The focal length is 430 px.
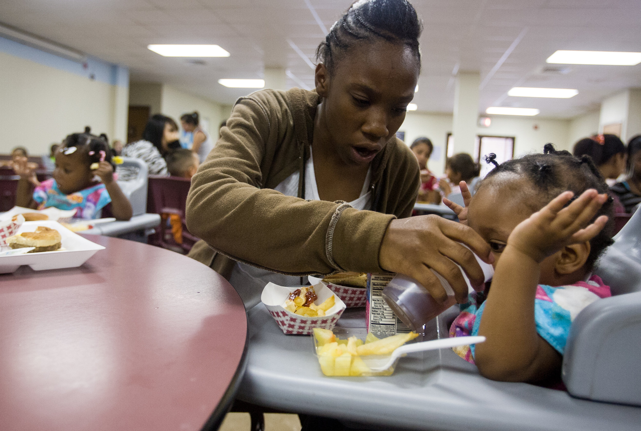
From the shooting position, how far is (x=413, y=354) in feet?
2.04

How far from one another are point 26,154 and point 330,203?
7400mm

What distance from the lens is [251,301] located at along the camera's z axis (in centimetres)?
84

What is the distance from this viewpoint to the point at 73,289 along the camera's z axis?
28.9 inches

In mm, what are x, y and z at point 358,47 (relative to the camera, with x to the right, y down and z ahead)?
(89, -393, 996)

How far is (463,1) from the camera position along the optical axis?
470 cm

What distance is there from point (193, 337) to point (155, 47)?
319 inches

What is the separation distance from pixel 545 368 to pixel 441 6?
16.8 feet

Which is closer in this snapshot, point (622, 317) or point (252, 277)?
point (622, 317)

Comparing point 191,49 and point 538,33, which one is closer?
point 538,33

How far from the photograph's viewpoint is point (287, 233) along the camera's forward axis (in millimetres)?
657

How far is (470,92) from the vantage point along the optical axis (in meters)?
7.92

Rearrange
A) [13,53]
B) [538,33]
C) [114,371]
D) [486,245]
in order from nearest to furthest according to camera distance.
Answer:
[114,371] → [486,245] → [538,33] → [13,53]

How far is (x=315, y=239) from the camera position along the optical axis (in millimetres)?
632

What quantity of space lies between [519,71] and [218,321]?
27.7 ft

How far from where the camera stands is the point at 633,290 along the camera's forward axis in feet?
2.25

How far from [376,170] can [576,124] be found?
46.3 ft

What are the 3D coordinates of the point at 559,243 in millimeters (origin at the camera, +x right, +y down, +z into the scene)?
(304, 36, 543)

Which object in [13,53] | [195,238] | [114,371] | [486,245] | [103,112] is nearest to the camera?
[114,371]

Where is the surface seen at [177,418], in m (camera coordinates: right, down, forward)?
(-0.12, 0.18, 0.37)

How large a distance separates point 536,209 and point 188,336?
22.8 inches

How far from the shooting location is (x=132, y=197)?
2.43 m

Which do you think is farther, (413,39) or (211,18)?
(211,18)
